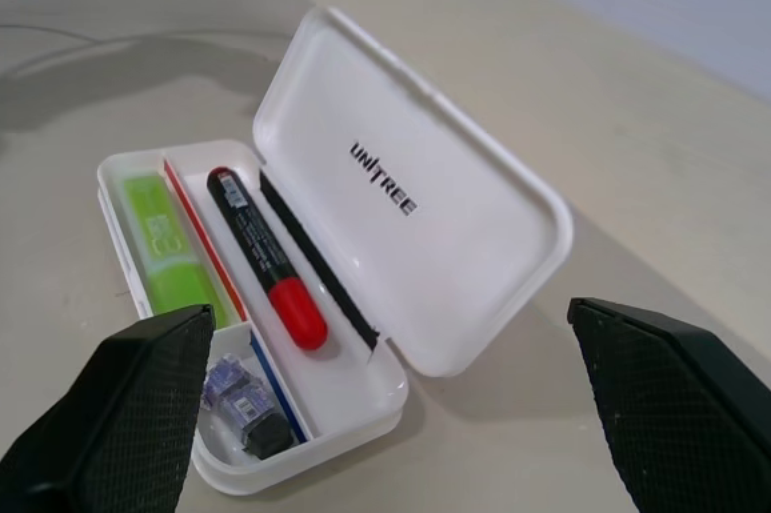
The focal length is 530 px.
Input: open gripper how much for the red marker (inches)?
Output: roughly 0.6 inches
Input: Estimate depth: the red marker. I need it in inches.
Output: 9.2 inches from the camera.
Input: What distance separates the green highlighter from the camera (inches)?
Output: Its depth is about 9.2 inches.
